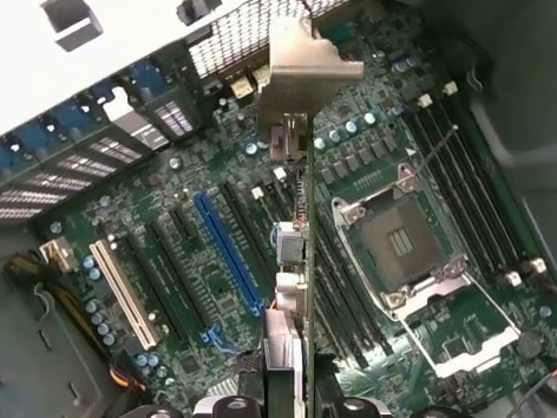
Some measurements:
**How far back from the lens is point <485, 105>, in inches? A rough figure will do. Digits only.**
14

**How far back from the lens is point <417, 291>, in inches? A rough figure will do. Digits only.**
14

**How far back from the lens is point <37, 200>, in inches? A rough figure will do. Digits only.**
12

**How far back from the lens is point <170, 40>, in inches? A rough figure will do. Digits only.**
8

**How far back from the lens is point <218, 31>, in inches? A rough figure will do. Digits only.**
10

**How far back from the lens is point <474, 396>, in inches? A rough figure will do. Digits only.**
14

